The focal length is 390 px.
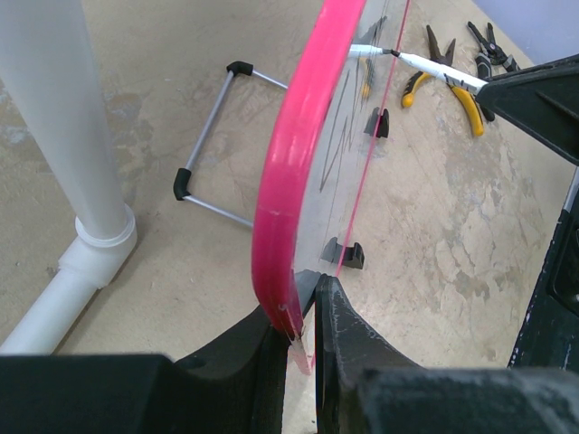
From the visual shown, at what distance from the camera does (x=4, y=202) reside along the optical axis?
0.29 metres

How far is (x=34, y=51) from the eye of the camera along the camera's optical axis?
111 mm

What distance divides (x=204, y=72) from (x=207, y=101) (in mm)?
31

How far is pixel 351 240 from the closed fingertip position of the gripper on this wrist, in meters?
0.22

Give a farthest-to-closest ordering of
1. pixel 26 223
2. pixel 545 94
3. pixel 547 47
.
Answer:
pixel 547 47 > pixel 26 223 > pixel 545 94

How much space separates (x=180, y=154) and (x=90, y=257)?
117mm

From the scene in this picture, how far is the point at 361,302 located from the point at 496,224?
0.680ft

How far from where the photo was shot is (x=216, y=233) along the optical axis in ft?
1.07

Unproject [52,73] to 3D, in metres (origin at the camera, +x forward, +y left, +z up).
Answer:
(0.120, 0.068, 0.042)

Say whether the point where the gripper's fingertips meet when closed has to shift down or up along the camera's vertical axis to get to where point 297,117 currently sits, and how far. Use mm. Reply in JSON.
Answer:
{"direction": "up", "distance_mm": 39}

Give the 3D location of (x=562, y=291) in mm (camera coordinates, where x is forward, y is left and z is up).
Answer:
(416, -317, -87)

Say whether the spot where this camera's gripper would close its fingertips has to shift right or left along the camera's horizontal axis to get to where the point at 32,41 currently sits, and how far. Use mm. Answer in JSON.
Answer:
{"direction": "left", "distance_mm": 74}

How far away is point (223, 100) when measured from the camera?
1.212 ft

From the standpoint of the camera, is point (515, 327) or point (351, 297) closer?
point (351, 297)

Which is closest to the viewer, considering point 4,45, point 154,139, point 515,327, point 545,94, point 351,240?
point 4,45

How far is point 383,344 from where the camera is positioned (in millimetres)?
82

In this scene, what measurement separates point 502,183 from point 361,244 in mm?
226

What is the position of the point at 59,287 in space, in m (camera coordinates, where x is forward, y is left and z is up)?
(0.259, 0.144, -0.045)

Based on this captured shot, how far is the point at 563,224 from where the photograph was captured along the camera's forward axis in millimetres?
465

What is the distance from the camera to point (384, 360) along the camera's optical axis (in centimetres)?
7.3

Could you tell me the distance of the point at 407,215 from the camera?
39.5 centimetres

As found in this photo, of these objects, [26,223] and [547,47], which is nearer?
[26,223]

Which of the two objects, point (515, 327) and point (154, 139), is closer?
point (154, 139)

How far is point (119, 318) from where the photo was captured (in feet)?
0.94

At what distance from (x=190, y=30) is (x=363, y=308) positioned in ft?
1.02

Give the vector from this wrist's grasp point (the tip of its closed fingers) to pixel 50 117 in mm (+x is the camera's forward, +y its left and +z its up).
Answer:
(-10, 87, 59)

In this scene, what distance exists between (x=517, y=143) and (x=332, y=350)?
20.54 inches
